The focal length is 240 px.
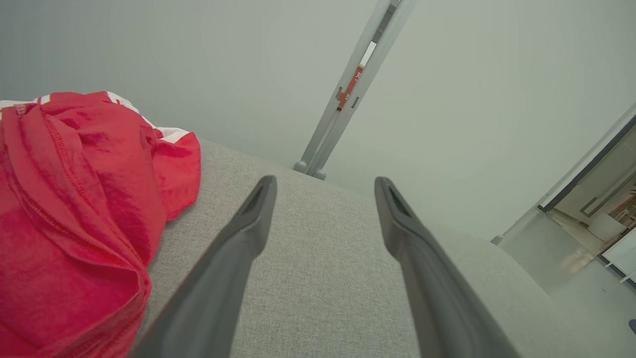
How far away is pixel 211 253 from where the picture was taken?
0.066 m

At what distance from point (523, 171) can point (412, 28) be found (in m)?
0.733

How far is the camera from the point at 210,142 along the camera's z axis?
43.1 cm

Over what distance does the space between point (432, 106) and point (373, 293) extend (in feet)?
2.072

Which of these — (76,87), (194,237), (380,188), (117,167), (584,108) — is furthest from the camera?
(584,108)

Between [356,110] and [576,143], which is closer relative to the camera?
[356,110]

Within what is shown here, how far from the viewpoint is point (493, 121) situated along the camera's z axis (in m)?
0.788

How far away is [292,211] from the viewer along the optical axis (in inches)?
13.71

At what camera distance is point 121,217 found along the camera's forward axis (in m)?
0.186

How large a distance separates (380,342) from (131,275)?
229 millimetres

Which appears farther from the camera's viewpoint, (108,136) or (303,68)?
(303,68)

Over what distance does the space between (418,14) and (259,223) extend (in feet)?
2.369

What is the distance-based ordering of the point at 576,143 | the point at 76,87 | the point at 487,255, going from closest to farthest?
the point at 487,255, the point at 76,87, the point at 576,143

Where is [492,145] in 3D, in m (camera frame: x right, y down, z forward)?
(0.610, -0.089, 0.841)

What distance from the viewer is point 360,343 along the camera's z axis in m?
0.231

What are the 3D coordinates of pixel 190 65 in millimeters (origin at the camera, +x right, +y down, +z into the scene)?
(-331, -274, 620)

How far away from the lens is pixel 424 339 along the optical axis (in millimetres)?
61

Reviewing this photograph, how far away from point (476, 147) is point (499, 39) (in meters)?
0.343

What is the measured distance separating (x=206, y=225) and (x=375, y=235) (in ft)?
0.831

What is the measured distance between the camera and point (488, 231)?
1.090 meters

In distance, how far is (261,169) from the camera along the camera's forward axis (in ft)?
1.364

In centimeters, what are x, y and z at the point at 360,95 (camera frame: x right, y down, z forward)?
(12.3, -21.7, 69.9)

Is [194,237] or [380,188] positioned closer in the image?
[380,188]
